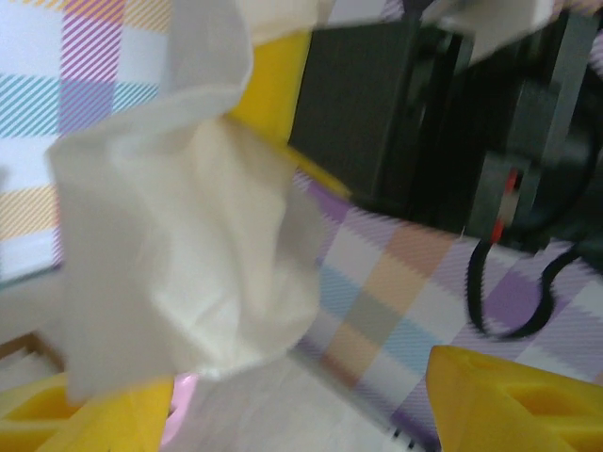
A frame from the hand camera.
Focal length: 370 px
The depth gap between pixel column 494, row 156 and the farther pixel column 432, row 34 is 20 millimeters.
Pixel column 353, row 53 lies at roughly 112 millimeters from the camera.
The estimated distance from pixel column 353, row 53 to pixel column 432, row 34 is 30 millimeters.
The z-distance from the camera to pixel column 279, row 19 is 126 millimeters.
